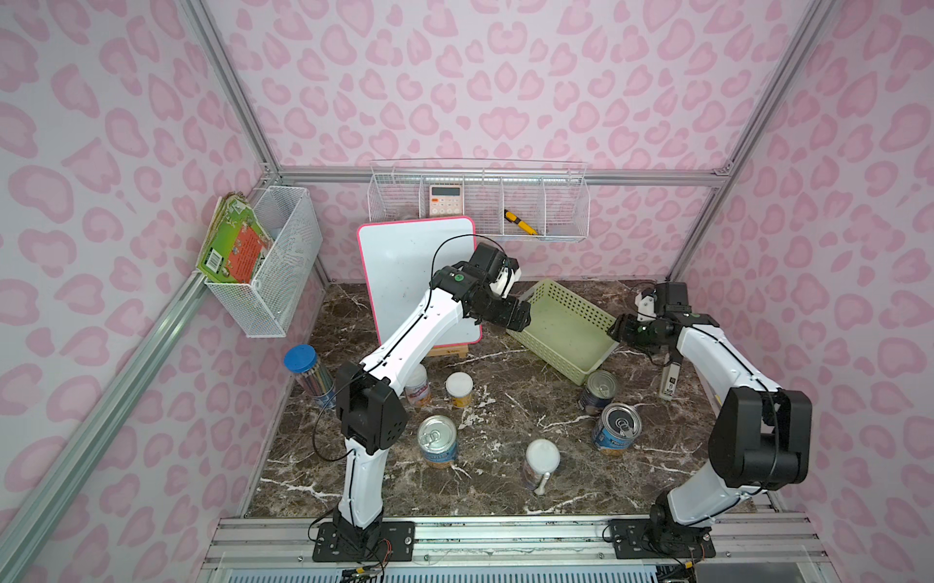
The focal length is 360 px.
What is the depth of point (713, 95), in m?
0.840
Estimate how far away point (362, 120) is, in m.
0.883
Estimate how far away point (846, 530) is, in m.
0.694
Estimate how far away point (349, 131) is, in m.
0.906
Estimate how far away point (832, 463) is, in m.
0.727
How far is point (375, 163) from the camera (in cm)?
96.3
